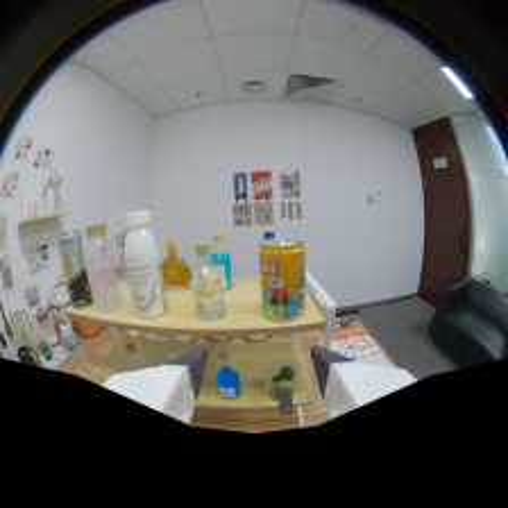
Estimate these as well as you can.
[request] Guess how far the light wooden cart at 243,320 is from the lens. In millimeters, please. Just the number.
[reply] 240
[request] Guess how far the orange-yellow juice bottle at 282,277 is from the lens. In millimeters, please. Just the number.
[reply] 217
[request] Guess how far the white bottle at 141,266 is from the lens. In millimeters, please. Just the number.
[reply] 228
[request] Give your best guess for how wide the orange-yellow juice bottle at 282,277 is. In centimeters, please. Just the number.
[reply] 5.0
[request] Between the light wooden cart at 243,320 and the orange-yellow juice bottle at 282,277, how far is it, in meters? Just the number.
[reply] 0.076
